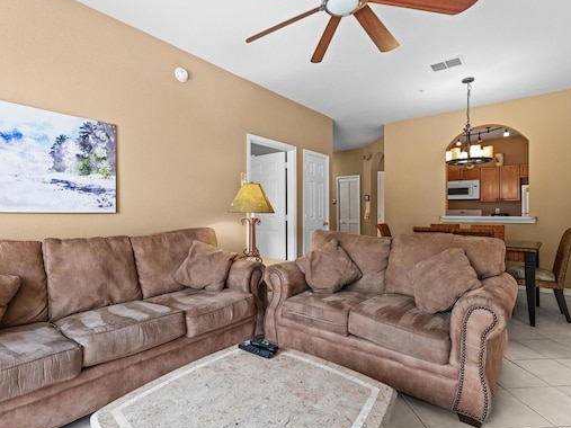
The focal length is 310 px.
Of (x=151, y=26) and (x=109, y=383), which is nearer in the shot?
(x=109, y=383)

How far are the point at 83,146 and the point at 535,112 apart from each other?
554cm

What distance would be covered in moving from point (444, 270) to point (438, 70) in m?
2.66

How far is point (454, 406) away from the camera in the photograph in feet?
5.50

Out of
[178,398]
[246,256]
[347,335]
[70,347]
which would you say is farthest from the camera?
[246,256]

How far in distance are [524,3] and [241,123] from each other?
2864mm

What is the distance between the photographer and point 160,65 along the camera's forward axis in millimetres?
3030

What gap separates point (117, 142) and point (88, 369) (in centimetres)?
186

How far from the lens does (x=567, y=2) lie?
2.42 metres

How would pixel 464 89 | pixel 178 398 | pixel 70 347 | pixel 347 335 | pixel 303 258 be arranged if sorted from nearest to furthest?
pixel 178 398 < pixel 70 347 < pixel 347 335 < pixel 303 258 < pixel 464 89

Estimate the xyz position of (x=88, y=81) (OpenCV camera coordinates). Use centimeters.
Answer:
(-161, -108, 256)

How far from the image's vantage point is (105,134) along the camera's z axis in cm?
264

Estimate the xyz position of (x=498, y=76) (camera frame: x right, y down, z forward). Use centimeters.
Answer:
(255, -165, 371)

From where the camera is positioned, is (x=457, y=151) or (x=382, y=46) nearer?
(x=382, y=46)

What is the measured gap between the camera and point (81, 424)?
1.70 m

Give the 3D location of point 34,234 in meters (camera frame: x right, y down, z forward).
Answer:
(-1.85, 0.15, 2.30)

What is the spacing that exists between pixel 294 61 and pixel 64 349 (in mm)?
3237

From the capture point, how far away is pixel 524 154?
6.51 meters

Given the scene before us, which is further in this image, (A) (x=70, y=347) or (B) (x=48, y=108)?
(B) (x=48, y=108)

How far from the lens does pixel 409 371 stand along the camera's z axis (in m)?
1.81

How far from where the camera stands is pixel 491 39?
9.68ft

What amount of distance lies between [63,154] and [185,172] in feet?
3.57

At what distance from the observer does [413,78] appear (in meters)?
3.79
